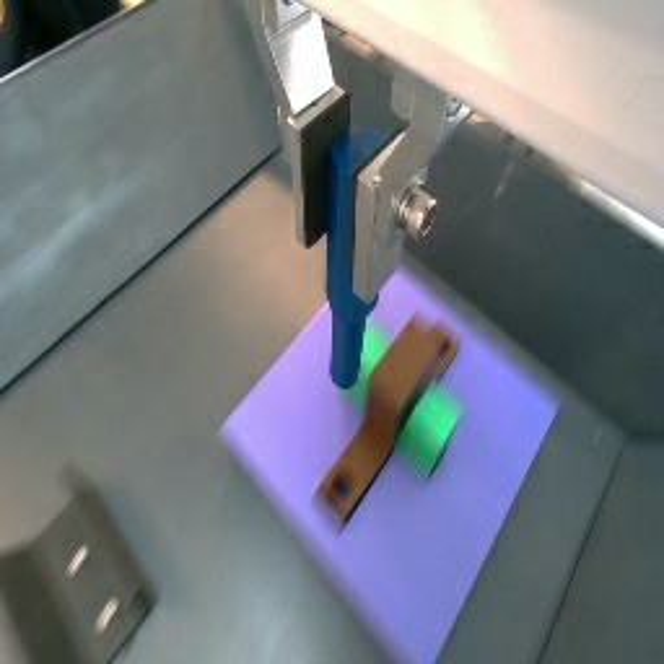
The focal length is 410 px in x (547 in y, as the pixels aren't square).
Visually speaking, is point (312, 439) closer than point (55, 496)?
Yes

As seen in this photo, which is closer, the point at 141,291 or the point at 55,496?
the point at 55,496

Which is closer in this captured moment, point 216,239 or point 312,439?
point 312,439

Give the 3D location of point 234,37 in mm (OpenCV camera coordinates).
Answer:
(-130, -320, 582)

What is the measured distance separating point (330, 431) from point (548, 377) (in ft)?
0.872

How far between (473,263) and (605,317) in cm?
13.9

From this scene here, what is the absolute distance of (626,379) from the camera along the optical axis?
40.7 cm

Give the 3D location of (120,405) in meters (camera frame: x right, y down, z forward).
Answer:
(-0.226, 0.062, 0.447)

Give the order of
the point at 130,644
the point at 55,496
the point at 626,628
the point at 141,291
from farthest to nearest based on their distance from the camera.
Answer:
the point at 141,291, the point at 55,496, the point at 130,644, the point at 626,628

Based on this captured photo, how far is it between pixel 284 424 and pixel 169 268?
0.839 feet

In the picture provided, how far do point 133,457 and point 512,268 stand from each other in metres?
0.437

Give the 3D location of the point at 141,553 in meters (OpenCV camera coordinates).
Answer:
(-0.175, 0.159, 0.383)

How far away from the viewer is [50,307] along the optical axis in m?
0.474

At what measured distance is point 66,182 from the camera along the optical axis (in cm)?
48.1

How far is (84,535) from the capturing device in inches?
15.07

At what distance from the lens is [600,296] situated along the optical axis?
39.8 centimetres

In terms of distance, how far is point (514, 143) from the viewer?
400 mm

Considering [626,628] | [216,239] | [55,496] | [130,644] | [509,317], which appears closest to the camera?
[626,628]

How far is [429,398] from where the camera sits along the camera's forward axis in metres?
0.327

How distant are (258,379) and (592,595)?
13.87 inches

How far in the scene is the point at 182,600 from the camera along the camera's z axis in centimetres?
36.6

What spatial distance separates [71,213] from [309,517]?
395 millimetres

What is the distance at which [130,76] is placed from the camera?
0.515 m
